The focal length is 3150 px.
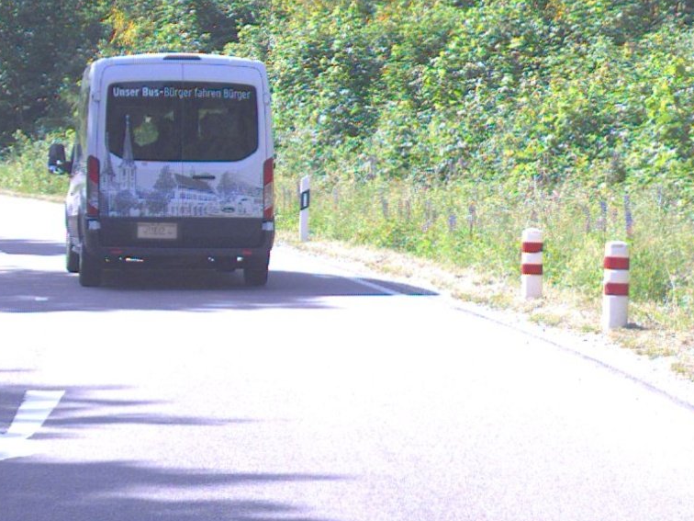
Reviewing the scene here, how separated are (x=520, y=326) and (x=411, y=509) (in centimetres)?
1285

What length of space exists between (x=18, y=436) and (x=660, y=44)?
3302cm

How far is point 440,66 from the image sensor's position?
196ft

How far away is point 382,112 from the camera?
6298cm

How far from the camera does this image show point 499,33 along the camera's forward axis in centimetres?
5968

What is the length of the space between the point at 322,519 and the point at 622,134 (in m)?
34.4

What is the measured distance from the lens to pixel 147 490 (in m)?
14.3

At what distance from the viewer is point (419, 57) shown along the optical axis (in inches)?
2475

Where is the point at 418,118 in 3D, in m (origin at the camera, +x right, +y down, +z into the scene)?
(1.36, -2.72, 60.26)

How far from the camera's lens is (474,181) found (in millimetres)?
52974

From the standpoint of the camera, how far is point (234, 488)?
14329 mm

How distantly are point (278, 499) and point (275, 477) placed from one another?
0.90 meters

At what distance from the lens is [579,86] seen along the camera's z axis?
5198cm

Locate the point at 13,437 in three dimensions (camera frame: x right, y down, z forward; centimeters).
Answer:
(-177, 93, 1684)

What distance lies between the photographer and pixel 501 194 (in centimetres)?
4639

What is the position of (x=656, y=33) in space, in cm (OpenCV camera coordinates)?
(547, -397, 5527)
